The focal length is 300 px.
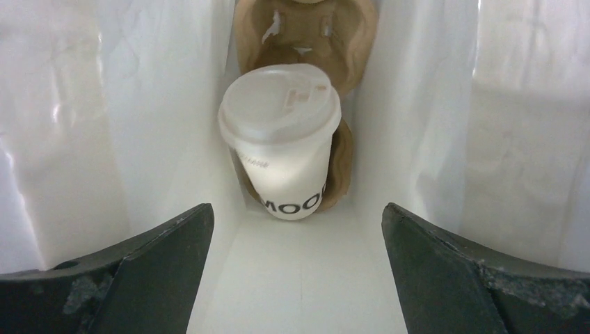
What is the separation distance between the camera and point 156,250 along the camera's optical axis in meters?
0.092

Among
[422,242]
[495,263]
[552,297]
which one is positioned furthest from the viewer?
[422,242]

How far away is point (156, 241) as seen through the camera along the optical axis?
0.094 metres

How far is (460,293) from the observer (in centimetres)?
7.8

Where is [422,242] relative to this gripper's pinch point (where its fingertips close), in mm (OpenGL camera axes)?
(43, -6, 48)

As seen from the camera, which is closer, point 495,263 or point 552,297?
point 552,297

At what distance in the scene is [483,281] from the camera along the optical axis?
68 millimetres

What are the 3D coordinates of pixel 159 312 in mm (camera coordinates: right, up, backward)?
(-44, -45, -94)

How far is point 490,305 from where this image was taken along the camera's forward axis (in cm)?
6.5

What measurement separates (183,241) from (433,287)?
0.088m

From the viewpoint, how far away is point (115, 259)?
0.077 m

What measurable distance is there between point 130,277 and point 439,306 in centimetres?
8.8

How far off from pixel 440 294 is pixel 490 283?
26 mm

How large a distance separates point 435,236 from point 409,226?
0.058ft

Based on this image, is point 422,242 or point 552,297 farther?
point 422,242

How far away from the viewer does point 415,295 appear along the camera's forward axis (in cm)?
10.7

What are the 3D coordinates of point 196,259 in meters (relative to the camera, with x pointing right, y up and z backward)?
(-0.043, -0.038, -0.127)

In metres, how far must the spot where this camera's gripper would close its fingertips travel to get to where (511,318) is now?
0.100

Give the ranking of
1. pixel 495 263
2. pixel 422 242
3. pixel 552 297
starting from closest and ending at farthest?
1. pixel 552 297
2. pixel 495 263
3. pixel 422 242

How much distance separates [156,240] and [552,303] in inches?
3.88

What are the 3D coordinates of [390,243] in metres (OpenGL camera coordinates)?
(0.042, -0.033, -0.136)

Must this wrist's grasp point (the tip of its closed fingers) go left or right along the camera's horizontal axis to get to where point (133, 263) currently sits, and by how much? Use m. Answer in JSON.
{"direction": "left", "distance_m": 0.043}

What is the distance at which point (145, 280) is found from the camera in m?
0.085

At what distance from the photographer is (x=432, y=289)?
9.4 centimetres
